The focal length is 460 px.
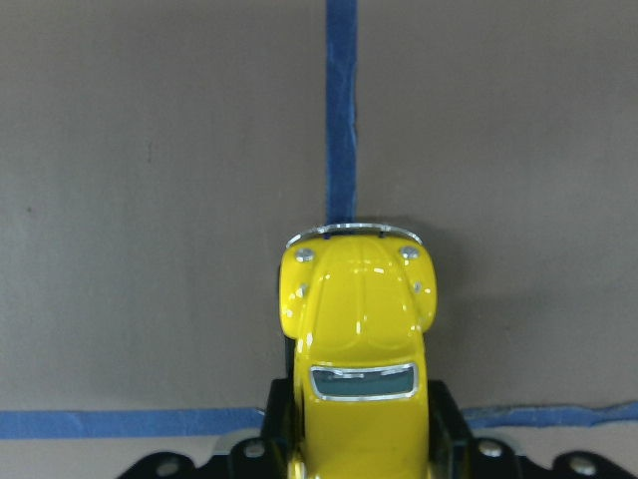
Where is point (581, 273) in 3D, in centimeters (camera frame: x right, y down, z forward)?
(9.2, 1.2, 16.4)

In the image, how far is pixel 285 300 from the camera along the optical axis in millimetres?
140

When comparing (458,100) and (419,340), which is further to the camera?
(458,100)

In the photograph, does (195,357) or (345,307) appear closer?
(345,307)

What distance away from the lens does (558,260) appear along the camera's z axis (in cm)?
16.3

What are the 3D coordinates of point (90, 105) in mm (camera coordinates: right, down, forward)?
(-76, -45, 151)

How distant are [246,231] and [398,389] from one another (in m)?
0.071

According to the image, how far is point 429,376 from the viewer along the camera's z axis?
0.166 meters

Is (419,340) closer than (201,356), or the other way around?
(419,340)

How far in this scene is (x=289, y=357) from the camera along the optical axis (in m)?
0.159

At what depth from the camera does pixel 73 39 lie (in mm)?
149

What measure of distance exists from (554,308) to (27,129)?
0.625 ft

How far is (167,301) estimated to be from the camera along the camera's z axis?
16.0 centimetres

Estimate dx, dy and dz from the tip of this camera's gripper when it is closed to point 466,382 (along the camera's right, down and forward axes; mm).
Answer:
(40, -6, 7)

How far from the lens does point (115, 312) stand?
0.160m

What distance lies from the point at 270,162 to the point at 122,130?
5.0cm

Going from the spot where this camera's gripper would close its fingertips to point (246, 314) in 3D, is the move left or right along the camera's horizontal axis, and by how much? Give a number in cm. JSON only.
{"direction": "left", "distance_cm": 3.9}

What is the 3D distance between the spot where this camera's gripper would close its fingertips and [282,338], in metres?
0.035

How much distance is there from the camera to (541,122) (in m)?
0.157

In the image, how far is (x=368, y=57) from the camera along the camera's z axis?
6.01 inches

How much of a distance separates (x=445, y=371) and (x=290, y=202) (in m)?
0.082

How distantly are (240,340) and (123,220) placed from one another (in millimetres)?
57

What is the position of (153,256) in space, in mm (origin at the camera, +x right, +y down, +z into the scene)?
(-58, 5, 158)

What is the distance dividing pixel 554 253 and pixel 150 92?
5.86 inches
